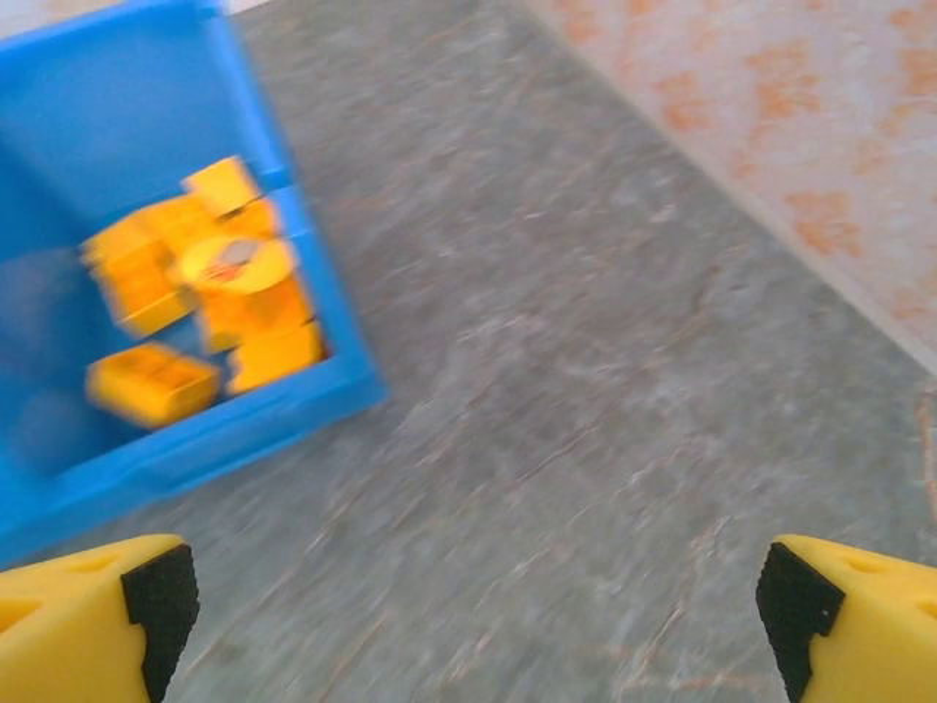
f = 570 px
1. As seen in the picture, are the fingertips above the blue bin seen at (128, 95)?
no
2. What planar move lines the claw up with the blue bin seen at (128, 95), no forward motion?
20.0 cm to the left / 6.0 cm up
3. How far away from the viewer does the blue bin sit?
32.6 cm
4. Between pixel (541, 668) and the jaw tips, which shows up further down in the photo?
pixel (541, 668)
